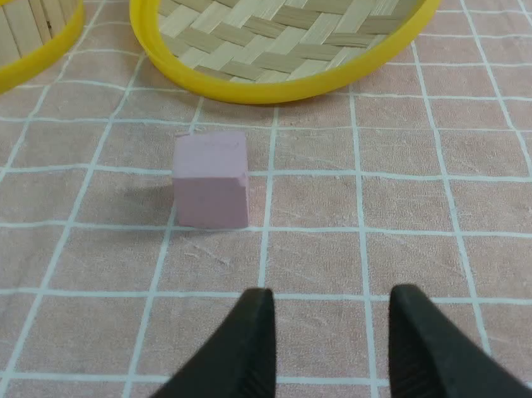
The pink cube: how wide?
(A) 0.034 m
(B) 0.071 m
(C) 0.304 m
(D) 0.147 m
(A)

